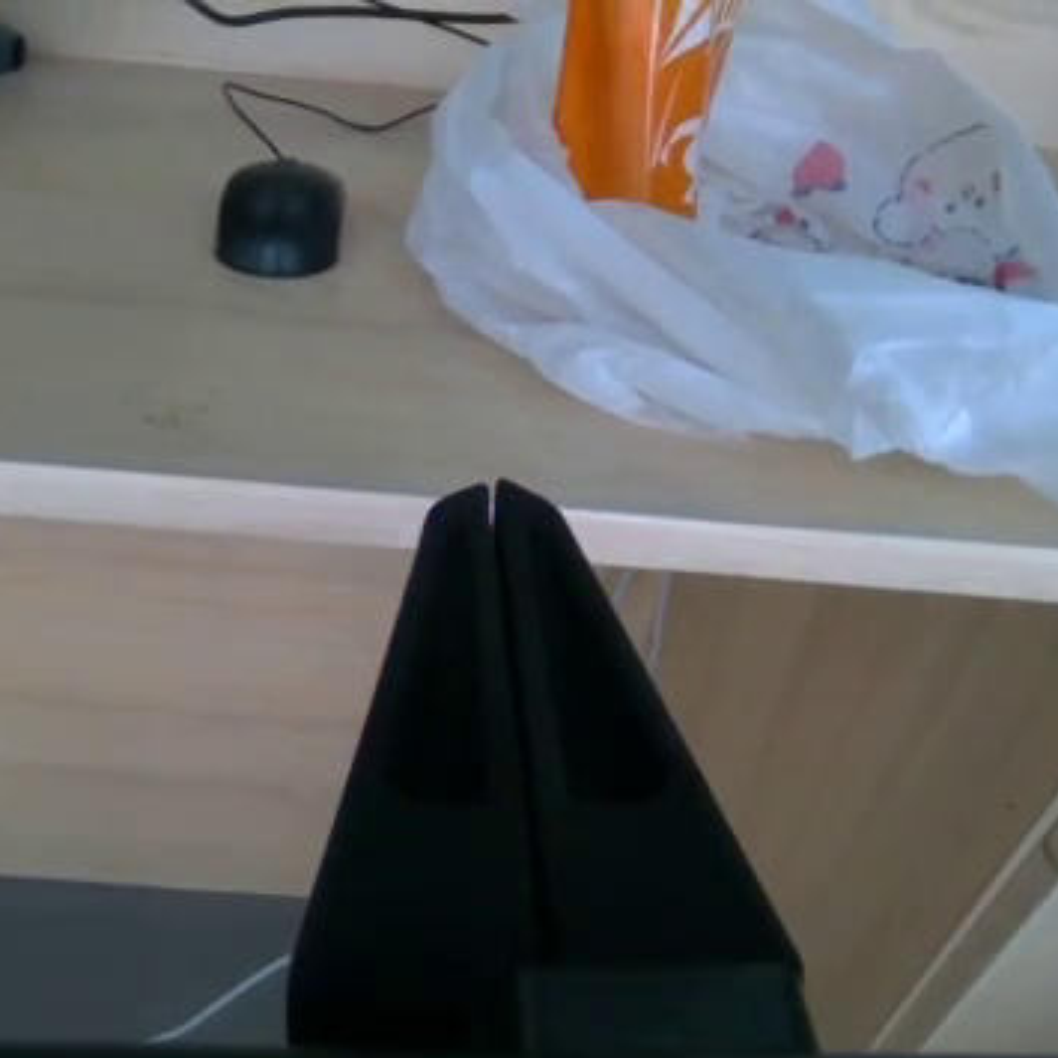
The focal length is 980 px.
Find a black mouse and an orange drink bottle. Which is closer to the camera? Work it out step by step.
Black mouse: pixel (281, 210), depth ≈ 37.5 cm
Orange drink bottle: pixel (645, 49), depth ≈ 32.6 cm
Depths: 32.6 < 37.5
Closer to the camera: orange drink bottle
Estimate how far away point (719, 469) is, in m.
0.288
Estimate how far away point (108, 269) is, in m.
0.365
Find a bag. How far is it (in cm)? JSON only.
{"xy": [871, 311], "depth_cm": 23.8}
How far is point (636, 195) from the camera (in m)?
0.349
